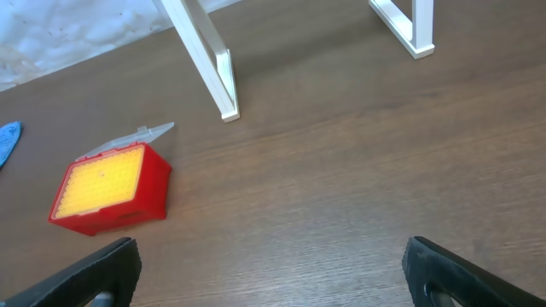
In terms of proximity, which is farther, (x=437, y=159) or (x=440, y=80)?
(x=440, y=80)

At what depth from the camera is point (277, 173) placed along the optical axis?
34.5 cm

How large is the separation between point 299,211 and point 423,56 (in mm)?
275

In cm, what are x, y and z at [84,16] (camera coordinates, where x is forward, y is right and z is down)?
(61.3, -41.4, -30.7)

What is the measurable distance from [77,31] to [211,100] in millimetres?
435

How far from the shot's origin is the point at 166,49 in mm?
599

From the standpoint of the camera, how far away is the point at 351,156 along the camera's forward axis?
0.329 meters

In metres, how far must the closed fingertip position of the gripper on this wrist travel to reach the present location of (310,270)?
0.195

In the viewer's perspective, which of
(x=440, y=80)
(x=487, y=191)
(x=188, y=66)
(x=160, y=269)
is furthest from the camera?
(x=188, y=66)

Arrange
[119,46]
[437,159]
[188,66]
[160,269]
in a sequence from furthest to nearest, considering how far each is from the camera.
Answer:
[119,46] > [188,66] > [160,269] > [437,159]

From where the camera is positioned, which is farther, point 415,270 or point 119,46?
point 119,46

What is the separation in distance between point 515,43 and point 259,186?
36.7 cm

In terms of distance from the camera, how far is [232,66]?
0.495 metres

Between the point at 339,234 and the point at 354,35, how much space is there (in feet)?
1.062

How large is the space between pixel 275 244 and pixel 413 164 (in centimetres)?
17.2

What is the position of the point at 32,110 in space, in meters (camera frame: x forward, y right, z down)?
(0.623, -0.537, -0.100)

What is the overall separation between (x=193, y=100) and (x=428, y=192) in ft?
1.229

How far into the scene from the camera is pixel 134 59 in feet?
2.020

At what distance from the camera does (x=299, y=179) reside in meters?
0.332

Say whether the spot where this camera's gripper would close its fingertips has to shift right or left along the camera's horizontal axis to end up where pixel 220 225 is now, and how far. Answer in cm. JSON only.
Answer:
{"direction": "left", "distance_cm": 6.0}

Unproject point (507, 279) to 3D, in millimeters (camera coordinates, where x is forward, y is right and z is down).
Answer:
(225, 191, 101)

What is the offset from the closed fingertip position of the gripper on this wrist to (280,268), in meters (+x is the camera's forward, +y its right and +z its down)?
(0.183, 0.009, 0.084)

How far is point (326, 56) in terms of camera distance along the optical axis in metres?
0.438

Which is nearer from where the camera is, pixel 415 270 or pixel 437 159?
pixel 415 270

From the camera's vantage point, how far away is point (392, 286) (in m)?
0.246

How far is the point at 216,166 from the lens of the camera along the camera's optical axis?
38.0cm

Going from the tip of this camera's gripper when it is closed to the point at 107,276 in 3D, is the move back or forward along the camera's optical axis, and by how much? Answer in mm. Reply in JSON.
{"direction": "back", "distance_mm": 17}
